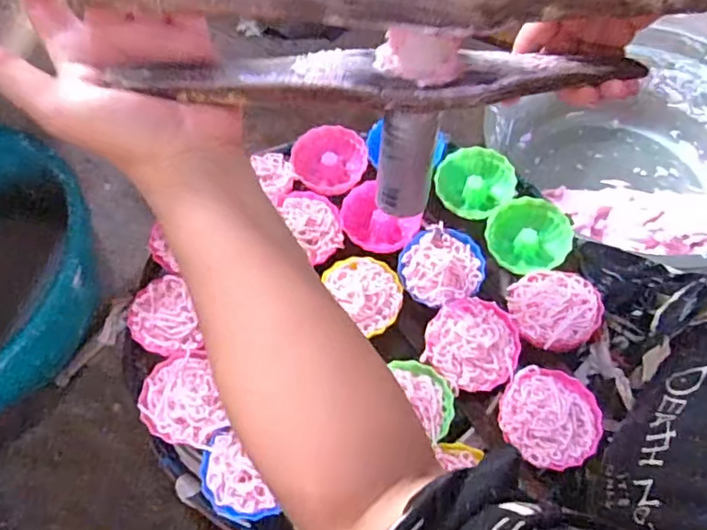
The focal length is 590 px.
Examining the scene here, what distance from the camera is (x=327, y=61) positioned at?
31.7 cm

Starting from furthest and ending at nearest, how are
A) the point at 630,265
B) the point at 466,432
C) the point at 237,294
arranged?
the point at 630,265
the point at 466,432
the point at 237,294

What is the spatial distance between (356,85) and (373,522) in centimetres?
20.5

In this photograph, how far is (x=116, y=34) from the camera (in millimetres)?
295

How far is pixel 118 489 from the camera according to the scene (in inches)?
29.87

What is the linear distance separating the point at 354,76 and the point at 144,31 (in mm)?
106

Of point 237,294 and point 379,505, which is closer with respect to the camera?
point 379,505

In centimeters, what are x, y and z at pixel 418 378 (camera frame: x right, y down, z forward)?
(4.4, 7.6, 39.1)

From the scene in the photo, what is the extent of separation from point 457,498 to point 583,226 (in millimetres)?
701

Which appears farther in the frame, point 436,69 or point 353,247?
point 353,247

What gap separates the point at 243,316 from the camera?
0.265 m

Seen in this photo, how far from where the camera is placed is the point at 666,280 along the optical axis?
55.3 centimetres

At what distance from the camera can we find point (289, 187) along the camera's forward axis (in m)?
0.474

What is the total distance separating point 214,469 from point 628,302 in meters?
0.401

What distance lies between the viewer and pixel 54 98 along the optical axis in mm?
272

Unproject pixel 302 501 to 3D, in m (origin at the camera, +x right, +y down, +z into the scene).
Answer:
(-0.020, 0.094, 0.237)

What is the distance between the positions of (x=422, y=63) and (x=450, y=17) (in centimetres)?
3.9

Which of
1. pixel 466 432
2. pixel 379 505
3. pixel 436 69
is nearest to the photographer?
pixel 379 505

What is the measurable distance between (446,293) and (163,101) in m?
0.223

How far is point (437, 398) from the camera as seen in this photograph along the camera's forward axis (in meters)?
0.383

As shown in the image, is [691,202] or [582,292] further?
[691,202]

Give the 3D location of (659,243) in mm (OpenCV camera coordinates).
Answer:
(415, -29, 771)

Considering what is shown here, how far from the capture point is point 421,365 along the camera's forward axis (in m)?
0.392
